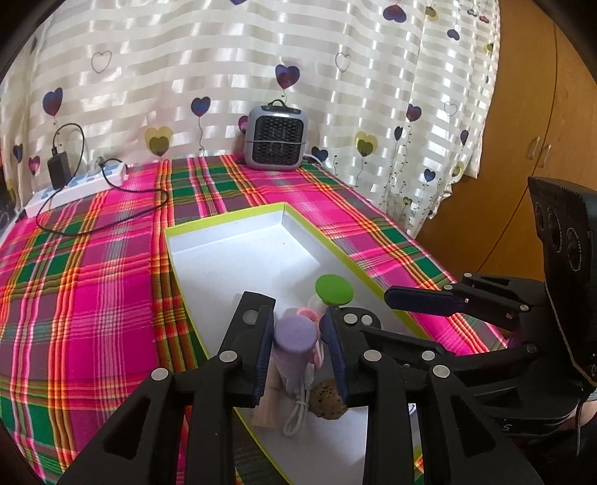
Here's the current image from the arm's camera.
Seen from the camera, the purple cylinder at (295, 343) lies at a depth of 9.9 cm.
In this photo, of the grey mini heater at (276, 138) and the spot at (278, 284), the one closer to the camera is the spot at (278, 284).
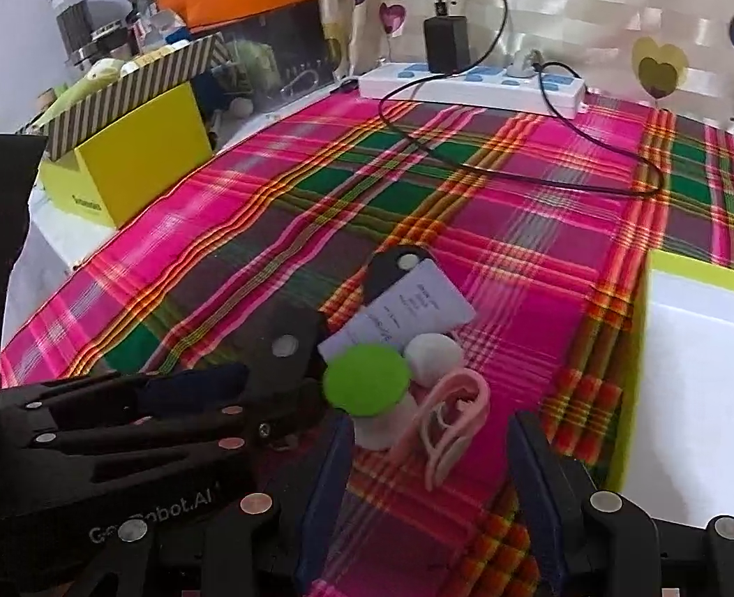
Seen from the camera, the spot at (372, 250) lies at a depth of 26.2 cm.
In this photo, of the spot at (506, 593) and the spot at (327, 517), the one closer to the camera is the spot at (327, 517).
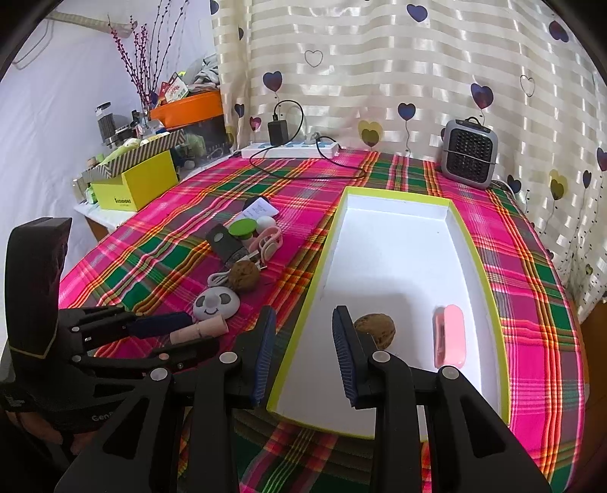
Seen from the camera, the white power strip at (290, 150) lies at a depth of 53.5 cm.
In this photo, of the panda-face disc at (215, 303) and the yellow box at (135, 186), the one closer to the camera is the panda-face disc.
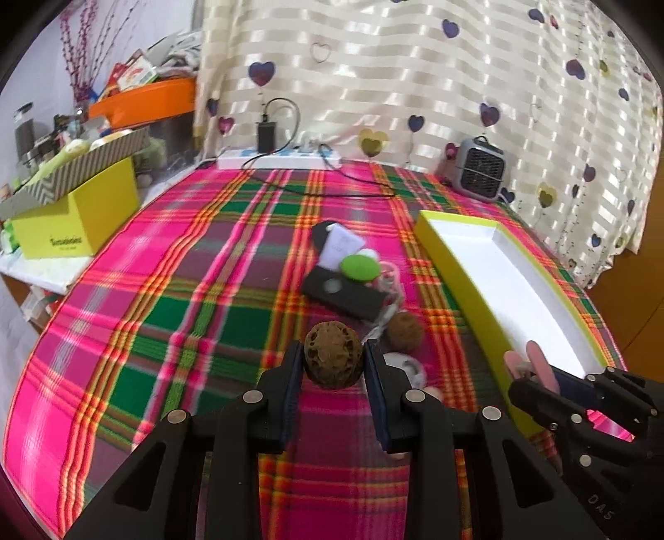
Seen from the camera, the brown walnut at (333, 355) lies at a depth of 10.3 cm.
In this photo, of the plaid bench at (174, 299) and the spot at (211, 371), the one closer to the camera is the spot at (211, 371).
